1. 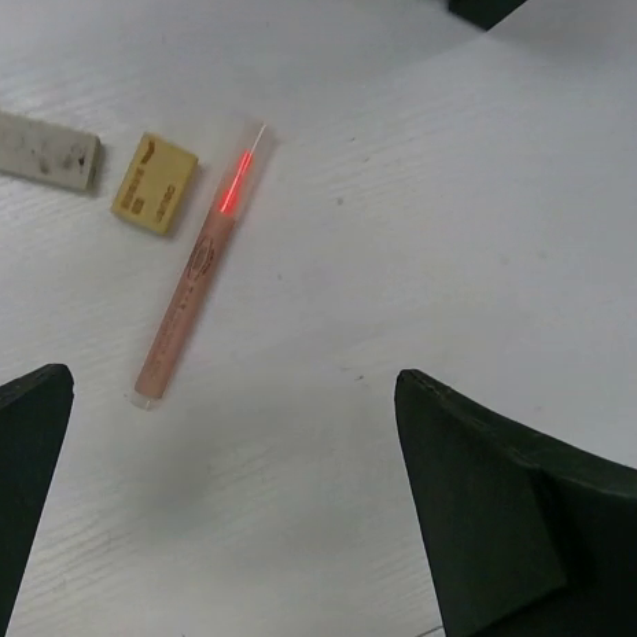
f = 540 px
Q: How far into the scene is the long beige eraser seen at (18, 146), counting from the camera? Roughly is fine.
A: 189 millimetres
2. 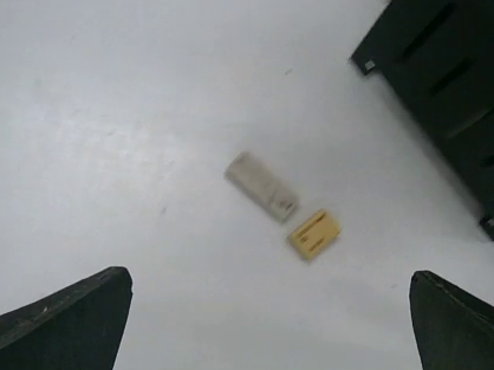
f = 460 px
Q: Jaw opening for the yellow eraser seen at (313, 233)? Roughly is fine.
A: 24 millimetres
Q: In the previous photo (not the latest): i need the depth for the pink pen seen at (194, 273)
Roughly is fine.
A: 204 millimetres
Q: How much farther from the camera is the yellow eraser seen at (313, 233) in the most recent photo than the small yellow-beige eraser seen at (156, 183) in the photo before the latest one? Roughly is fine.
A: 137 millimetres
